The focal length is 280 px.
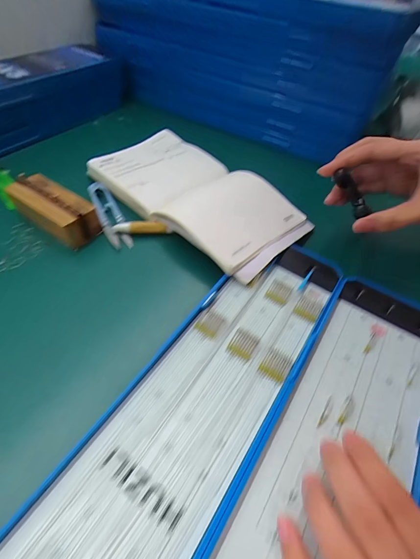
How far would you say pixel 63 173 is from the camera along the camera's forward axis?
0.455 m

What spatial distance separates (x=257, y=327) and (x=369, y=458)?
107 mm

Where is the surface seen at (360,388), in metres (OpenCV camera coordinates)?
(0.107, 0.078, 0.203)

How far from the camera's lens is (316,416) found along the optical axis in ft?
0.622

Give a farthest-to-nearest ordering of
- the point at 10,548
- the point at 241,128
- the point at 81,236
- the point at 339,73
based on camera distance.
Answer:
the point at 241,128
the point at 339,73
the point at 81,236
the point at 10,548

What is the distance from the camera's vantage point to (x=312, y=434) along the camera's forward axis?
182 mm

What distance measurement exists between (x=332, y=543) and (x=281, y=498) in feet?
0.137

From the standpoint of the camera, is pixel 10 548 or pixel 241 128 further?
pixel 241 128

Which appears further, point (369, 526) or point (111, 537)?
point (111, 537)

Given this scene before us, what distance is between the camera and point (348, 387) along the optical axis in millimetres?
203

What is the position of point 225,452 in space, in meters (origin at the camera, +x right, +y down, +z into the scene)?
(0.009, 0.106, 0.174)

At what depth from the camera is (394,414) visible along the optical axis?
19.1cm

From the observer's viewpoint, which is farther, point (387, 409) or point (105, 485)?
point (387, 409)

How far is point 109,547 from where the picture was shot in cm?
14.4

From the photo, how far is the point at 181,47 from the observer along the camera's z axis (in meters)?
0.427

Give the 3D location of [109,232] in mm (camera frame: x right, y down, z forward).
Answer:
(-102, -47, 289)

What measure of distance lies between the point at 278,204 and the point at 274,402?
0.209 m

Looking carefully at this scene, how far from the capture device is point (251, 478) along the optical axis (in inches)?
6.57

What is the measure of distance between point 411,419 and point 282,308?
0.372 ft

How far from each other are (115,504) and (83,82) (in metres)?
0.489

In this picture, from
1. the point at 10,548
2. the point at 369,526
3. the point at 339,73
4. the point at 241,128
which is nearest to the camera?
the point at 369,526

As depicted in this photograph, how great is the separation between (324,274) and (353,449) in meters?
0.145

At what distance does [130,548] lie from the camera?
144mm
